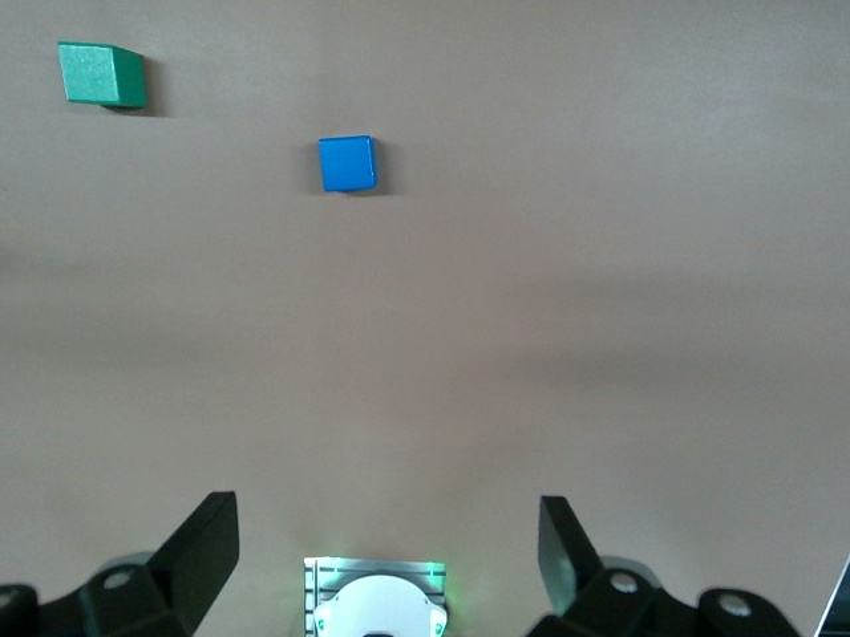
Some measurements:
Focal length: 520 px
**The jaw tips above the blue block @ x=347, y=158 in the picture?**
no

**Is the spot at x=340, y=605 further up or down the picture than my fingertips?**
down

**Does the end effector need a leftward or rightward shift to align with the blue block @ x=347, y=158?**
left

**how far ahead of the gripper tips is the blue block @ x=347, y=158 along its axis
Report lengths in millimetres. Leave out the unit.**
356

